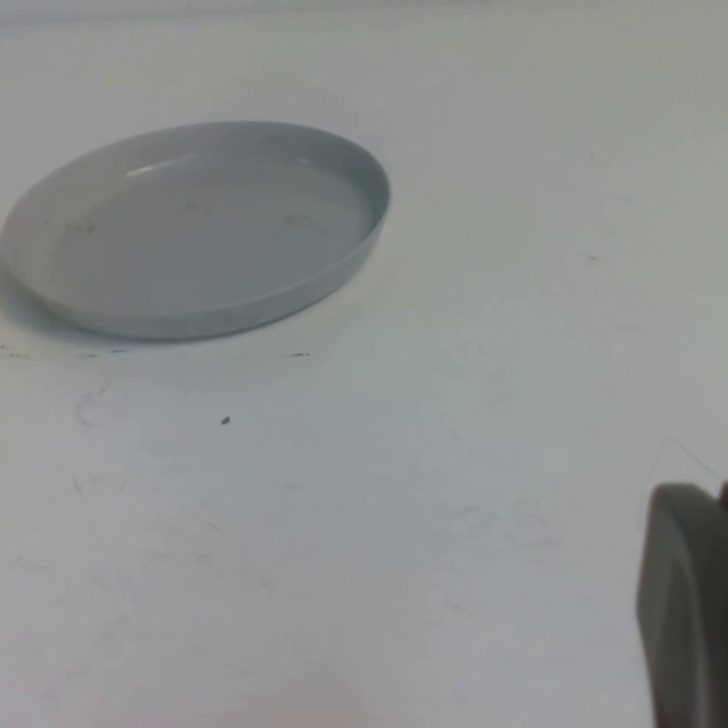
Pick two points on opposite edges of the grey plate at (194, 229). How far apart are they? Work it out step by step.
True span ≈ 18.0 cm
Edges: (2, 264), (391, 199)
Span in pixels = sqrt((391 - 2)^2 + (264 - 199)^2) = 394 px
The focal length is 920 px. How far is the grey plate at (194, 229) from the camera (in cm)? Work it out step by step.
Depth = focal length * true span / span in pixels = 920 * 18.0 / 394 = 42.0 cm
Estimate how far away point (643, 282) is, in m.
0.401
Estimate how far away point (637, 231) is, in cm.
43.5
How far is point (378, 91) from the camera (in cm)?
58.8
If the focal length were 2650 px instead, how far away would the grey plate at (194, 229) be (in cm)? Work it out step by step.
Depth = focal length * true span / span in pixels = 2650 * 18.0 / 394 = 121.1 cm
